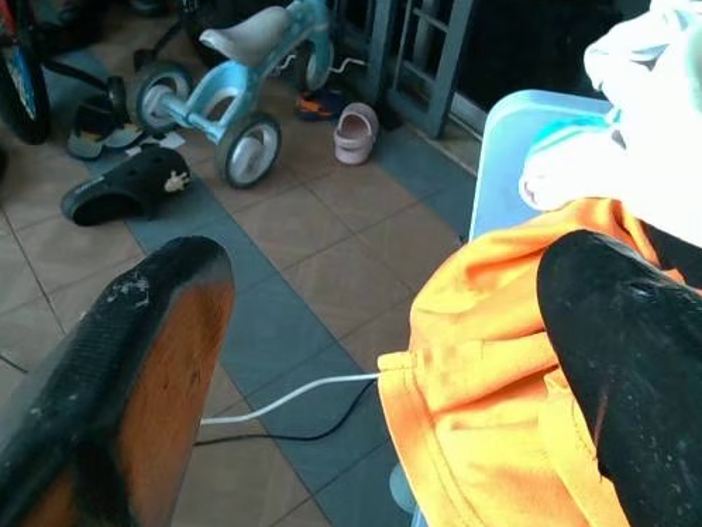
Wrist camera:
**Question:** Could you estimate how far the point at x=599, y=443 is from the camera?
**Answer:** 8.3 cm

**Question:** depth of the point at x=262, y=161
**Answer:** 116.6 cm

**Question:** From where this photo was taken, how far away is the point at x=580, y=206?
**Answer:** 24.4 cm

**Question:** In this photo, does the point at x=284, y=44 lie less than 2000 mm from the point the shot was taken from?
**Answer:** yes

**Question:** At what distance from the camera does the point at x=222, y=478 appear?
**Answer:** 85.0 cm

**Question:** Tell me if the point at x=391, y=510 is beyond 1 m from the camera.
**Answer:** no

